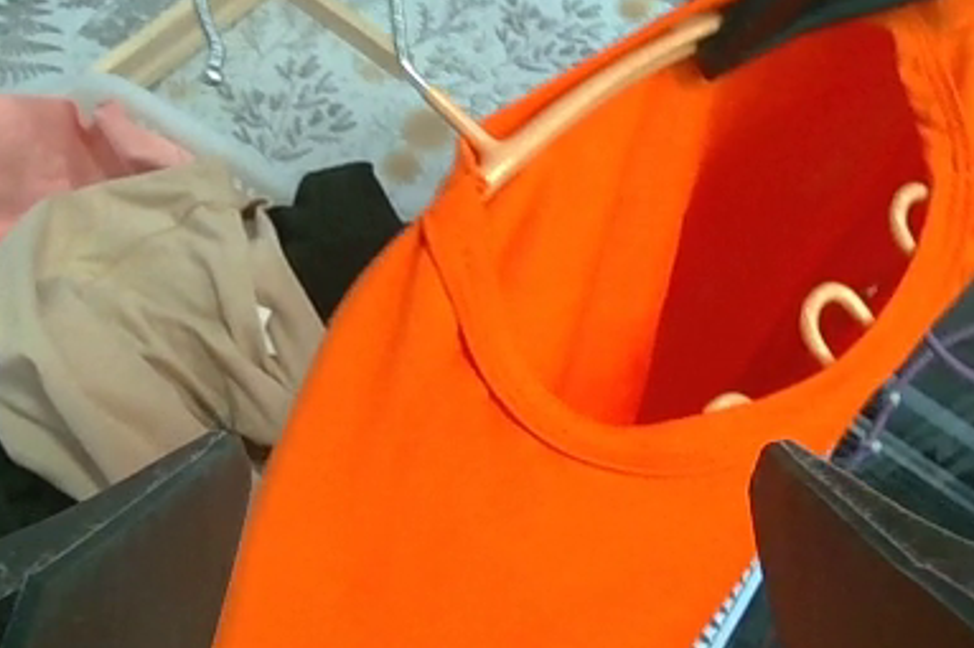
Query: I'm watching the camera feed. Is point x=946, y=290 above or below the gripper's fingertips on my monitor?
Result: above
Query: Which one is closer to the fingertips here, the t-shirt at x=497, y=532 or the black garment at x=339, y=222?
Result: t-shirt
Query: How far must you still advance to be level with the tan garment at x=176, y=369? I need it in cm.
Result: 23.0
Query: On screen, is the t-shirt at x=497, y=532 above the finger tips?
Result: no
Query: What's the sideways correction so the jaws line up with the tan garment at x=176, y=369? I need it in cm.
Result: left: 16.9
